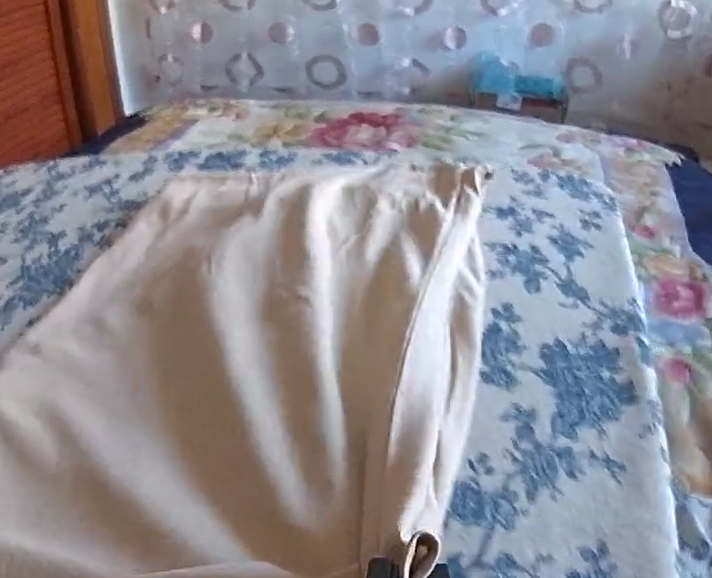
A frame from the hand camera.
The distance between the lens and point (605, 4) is 178.1 centimetres.
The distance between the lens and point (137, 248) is 37.4 centimetres.
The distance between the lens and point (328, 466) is 19.8 centimetres.
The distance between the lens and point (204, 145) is 133.1 centimetres.
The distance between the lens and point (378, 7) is 199.9 centimetres.
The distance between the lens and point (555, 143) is 133.0 centimetres.
